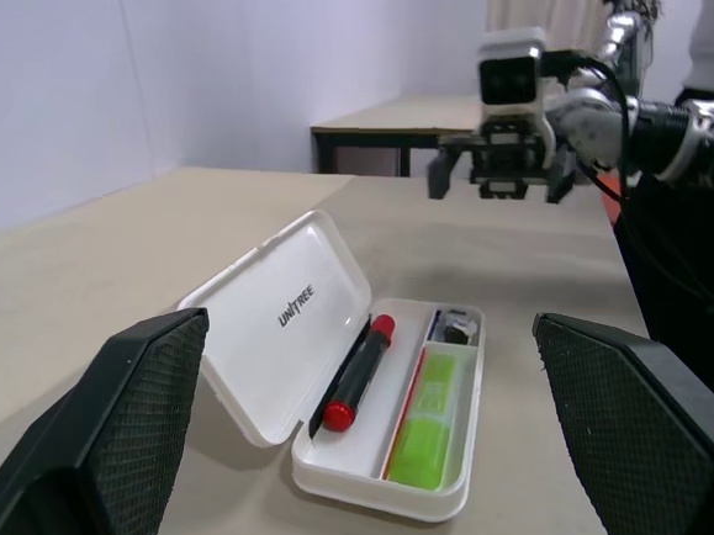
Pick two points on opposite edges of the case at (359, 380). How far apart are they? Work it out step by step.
Real size ≈ 15.8 cm
Edges: (206, 283), (472, 452)
Size in pixels = √((472 - 206)² + (452 - 283)²) = 315 px
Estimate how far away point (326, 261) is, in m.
0.359
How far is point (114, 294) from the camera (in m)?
0.478
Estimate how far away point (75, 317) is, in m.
0.439
